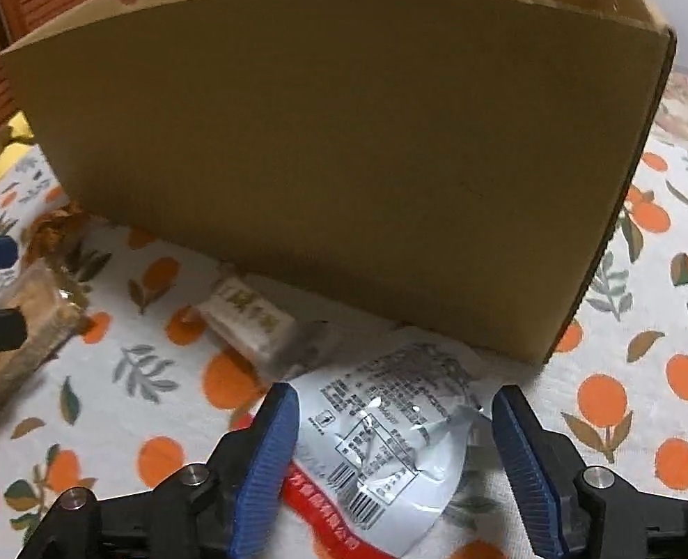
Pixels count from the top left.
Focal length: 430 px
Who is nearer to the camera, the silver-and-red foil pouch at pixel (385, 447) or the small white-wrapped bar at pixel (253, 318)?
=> silver-and-red foil pouch
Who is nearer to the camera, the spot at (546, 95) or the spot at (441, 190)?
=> spot at (546, 95)
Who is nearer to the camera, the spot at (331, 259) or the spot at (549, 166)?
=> spot at (549, 166)
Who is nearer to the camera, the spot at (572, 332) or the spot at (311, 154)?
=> spot at (311, 154)
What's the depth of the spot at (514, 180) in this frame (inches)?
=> 3.5
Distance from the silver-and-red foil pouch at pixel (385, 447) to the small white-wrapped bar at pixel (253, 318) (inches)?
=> 2.7
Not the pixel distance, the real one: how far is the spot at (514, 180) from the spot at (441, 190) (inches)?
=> 0.8
